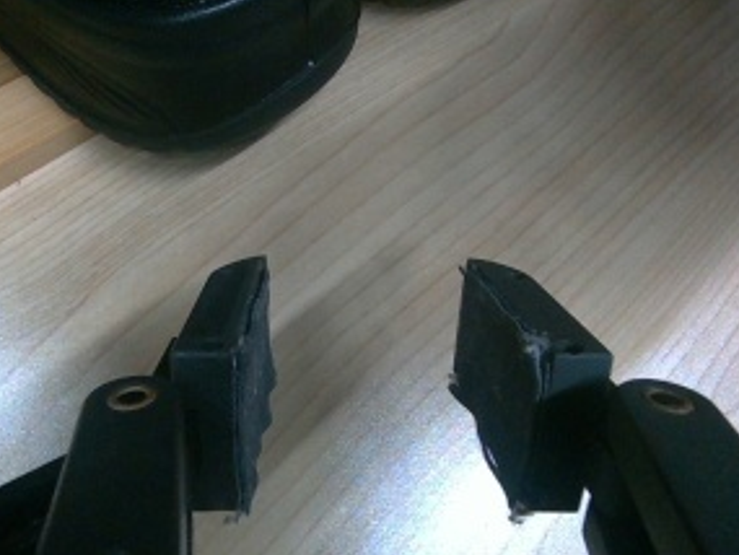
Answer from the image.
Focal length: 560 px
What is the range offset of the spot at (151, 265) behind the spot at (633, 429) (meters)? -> 0.077 meters.
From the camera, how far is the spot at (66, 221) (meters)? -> 0.143 meters.
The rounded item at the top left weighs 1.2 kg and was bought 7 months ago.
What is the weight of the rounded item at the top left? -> 1.2 kg
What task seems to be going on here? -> An open gripper is held over a wood-grain surface near a dark rounded object, perhaps to pick it up, but the exact task isn't clear.
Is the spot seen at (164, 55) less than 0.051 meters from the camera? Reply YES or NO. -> NO.
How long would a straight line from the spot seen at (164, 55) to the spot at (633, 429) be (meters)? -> 0.107 meters.
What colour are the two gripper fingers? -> The gripper fingers are black.
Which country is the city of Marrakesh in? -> Morocco
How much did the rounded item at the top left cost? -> The photo can't show what that item cost.
